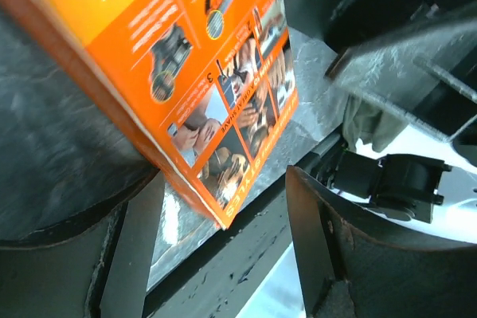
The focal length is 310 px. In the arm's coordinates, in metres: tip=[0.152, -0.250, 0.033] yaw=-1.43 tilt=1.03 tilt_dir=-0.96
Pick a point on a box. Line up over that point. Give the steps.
Box: pixel (170, 32)
Where the gripper would land: (221, 174)
Error right in the picture ≈ -0.028 m
Error up in the picture ≈ 0.070 m
Picture right, in the arm's axes = (cos(yaw), sin(yaw)) = (cos(-1.43), sin(-1.43)) = (0.140, -0.990)
Picture up, in the arm's axes = (-sin(yaw), cos(yaw)) = (0.990, 0.140)
Move = error right · picture right + error up · picture up = -0.028 · (0.140, -0.990) + 0.070 · (0.990, 0.140) = (0.065, 0.038) m
Target = tip + move = (0.152, -0.250) + (0.065, 0.038) = (0.217, -0.212) m
Distance to move = √(0.065² + 0.038²) = 0.075 m
Lined up before the move (within 0.02 m)? 0.075 ≥ 0.02, so no
